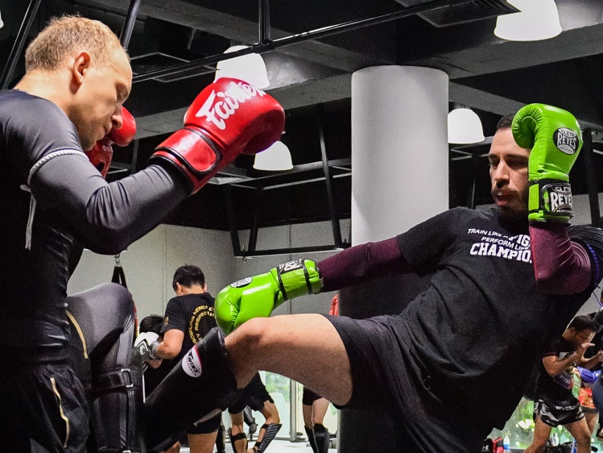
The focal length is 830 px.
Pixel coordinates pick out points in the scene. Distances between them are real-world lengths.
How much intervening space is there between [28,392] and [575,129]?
1.93 metres

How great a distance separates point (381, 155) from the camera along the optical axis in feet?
18.6

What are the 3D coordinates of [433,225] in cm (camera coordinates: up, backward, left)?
(0, -292, -46)

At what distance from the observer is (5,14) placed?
6139 mm

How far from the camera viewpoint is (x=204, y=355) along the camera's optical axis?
2.43 meters

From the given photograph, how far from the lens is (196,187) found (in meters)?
1.66

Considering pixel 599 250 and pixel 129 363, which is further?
pixel 599 250

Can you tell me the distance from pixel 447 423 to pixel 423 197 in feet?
10.5

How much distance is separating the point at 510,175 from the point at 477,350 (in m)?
0.64

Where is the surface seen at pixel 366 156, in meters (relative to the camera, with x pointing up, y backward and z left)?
(0.48, -5.73, -0.45)

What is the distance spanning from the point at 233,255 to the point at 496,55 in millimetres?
7371

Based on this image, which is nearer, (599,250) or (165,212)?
(165,212)

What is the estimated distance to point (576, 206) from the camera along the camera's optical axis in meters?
9.88

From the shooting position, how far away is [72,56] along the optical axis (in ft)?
5.50

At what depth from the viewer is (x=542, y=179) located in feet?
8.59

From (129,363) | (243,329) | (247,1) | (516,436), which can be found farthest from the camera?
(516,436)

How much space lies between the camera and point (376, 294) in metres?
3.53

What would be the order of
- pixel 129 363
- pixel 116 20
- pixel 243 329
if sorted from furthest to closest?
pixel 116 20 → pixel 243 329 → pixel 129 363

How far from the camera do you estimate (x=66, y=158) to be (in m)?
1.48

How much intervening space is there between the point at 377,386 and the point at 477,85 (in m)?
4.66

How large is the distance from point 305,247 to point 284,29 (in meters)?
6.59

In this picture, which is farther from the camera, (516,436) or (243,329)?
(516,436)

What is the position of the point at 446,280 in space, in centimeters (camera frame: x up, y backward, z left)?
(-18, -276, -48)
